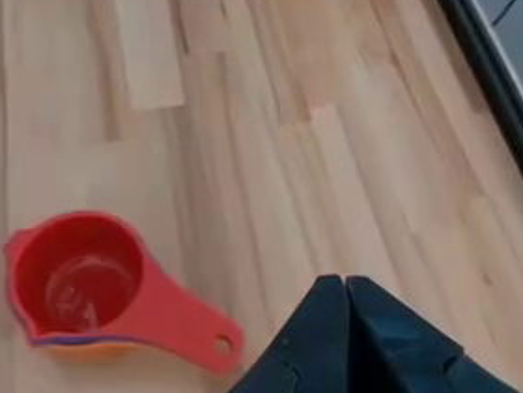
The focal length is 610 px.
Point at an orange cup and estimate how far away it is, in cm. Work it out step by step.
Position in the image: (64, 341)
Opposite edges: (117, 346), (135, 231)
Size in pixels = √((135 − 117)² + (346 − 231)²) = 116 px
Actual size ≈ 6.7 cm
Distance = focal length × actual size ÷ size in pixels = 610 × 6.7 ÷ 116 = 35.2 cm
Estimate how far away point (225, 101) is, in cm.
48.7
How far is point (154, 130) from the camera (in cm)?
46.6
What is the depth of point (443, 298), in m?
0.425
